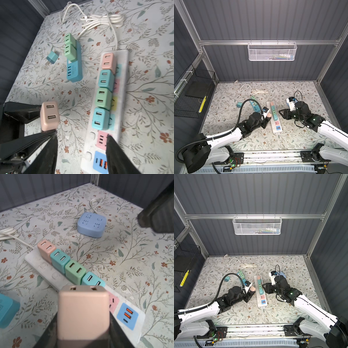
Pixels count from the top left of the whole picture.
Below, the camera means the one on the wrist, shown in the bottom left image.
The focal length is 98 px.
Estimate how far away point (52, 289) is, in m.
0.243
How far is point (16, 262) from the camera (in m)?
0.279
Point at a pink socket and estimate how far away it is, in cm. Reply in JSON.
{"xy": [113, 303], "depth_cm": 20.3}
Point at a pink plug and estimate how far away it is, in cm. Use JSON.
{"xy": [83, 309], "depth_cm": 7.2}
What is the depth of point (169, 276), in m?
0.282
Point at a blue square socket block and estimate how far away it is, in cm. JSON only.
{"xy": [92, 223], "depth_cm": 34.7}
